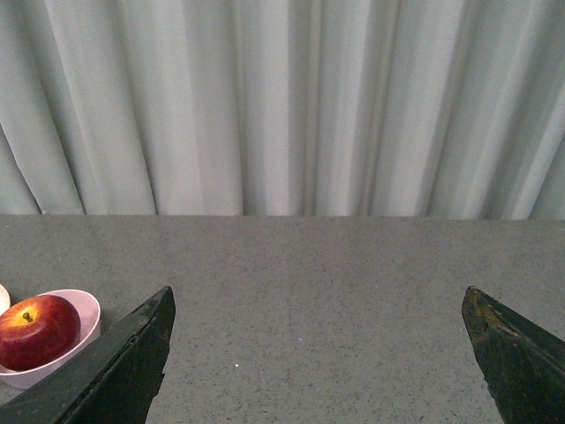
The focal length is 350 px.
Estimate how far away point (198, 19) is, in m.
0.53
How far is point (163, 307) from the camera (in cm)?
9.1
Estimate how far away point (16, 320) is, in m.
0.36
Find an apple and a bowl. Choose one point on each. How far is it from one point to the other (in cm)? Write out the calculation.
Apple: pixel (40, 327), depth: about 35.8 cm
Bowl: pixel (83, 300), depth: about 44.5 cm
Gap across the image: about 0.8 cm
Depth gap = 44.5 - 35.8 = 8.7 cm
Straight-line distance = sqrt(gap across the image^2 + depth gap^2) = sqrt(0.8^2 + 8.7^2) = 8.7 cm
